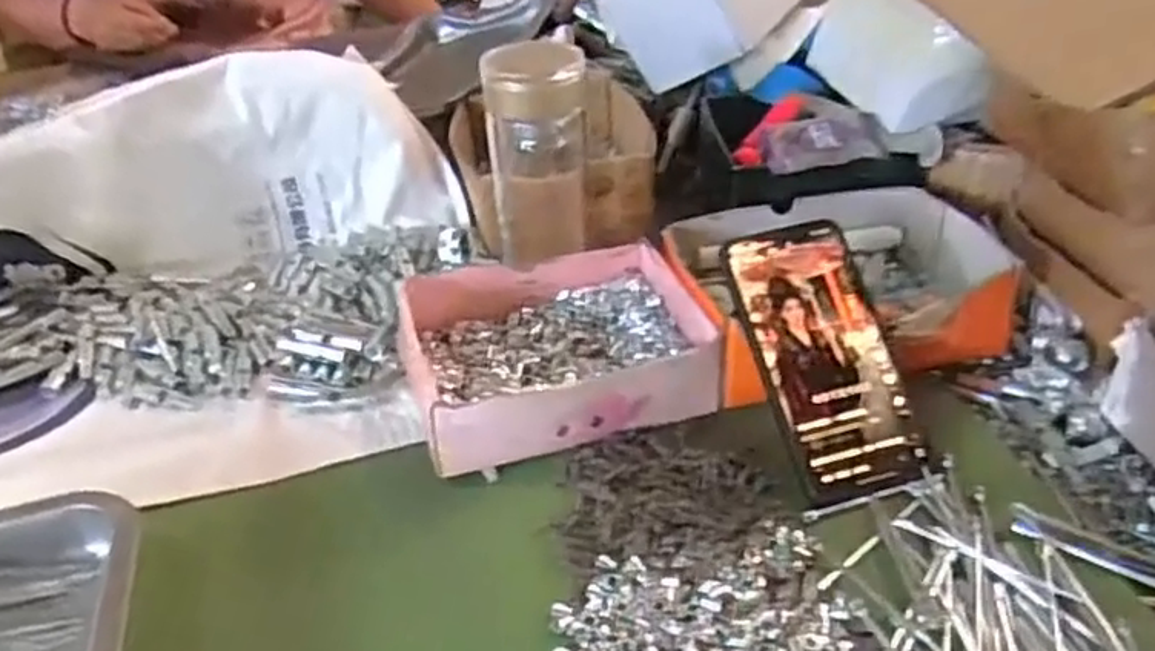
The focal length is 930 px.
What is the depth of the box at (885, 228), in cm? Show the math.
Edges: (705, 312), (1009, 251)
Real size across the view ≈ 20.5 cm
Size in pixels = √((1009 - 705)² + (312 - 251)²) = 310 px
Depth = focal length × real size / size in pixels = 930 × 20.5 / 310 = 61.5 cm
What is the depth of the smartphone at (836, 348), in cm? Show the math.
Edges: (771, 229), (874, 495)
Real size across the view ≈ 16.1 cm
Size in pixels = √((874 - 771)² + (495 - 229)²) = 285 px
Depth = focal length × real size / size in pixels = 930 × 16.1 / 285 = 52.5 cm
